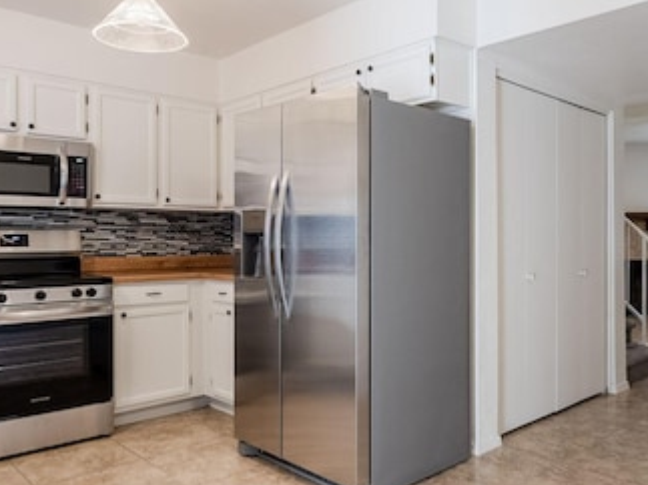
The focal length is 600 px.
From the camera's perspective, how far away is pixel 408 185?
9.07 ft

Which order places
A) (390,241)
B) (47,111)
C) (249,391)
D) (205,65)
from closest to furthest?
1. (390,241)
2. (249,391)
3. (47,111)
4. (205,65)

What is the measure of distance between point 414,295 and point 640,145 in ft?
23.5

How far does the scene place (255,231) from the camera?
3.06 metres

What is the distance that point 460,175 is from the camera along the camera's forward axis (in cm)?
302

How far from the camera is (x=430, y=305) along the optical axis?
2.88 meters

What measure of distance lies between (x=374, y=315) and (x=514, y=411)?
1.41 metres

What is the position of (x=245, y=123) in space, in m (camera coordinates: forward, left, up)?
(3.17, 0.40, 0.63)

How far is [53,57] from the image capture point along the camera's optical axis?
12.4ft

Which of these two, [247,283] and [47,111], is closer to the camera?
[247,283]

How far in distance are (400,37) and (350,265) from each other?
52.0 inches

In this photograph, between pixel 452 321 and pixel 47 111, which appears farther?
pixel 47 111

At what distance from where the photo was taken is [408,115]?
9.06 ft

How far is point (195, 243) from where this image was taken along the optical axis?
4.78m

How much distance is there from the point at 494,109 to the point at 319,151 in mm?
1141

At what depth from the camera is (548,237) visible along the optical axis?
12.1 ft

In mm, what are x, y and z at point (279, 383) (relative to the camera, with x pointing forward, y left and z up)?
(2966, 207, -691)

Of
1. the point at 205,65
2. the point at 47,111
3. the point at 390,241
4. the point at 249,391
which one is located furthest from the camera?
the point at 205,65

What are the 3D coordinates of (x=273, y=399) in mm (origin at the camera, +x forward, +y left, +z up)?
(3006, 240, -779)

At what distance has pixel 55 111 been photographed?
12.4ft

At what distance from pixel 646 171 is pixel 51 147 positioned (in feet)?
26.1

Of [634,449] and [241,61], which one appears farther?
[241,61]

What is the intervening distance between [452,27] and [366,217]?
46.0 inches
